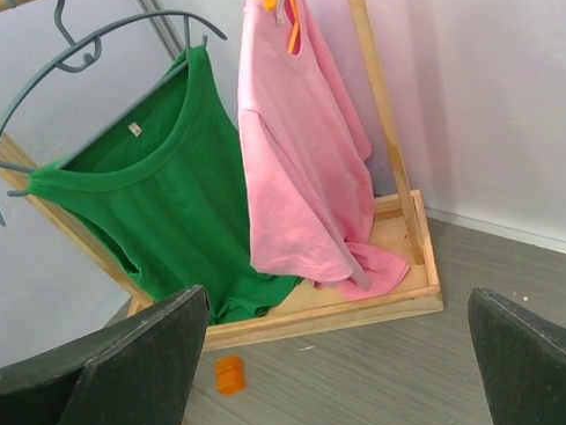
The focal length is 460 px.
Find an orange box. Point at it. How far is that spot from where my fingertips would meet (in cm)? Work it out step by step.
Where the fingertips would meet: pixel (336, 296), depth ≈ 14.9 cm
Orange box: pixel (229, 368), depth ≈ 74.1 cm
Ahead = object depth − fingertip depth = 74.1 − 14.9 = 59.2 cm
Right of the fingertips ≈ -18.3 cm
Down from the fingertips ≈ 19.0 cm
Total distance = √(ahead² + right² + down²) = √(59.2² + (-18.3)² + 19.0²) = 64.8 cm
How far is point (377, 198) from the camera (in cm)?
86.2
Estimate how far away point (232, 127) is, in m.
0.717
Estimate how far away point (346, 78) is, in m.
0.767
